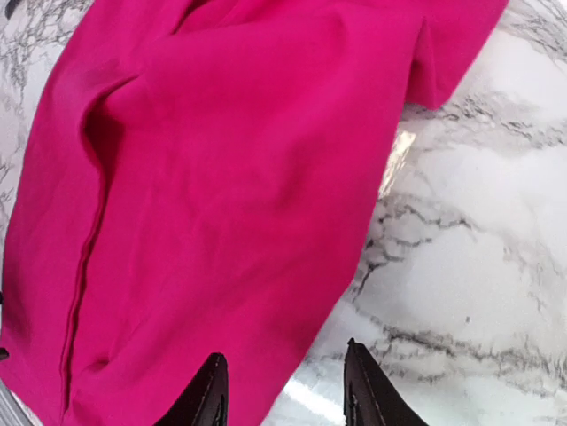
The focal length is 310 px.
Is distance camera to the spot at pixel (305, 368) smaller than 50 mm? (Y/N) N
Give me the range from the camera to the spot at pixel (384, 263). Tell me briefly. The spot at pixel (384, 263) sits about 111 mm away.
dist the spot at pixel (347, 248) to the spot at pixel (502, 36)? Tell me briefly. About 121 mm apart.
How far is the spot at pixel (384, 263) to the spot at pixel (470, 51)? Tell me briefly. Best guess: 93 mm.
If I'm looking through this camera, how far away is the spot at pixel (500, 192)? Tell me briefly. It's about 98 mm away.
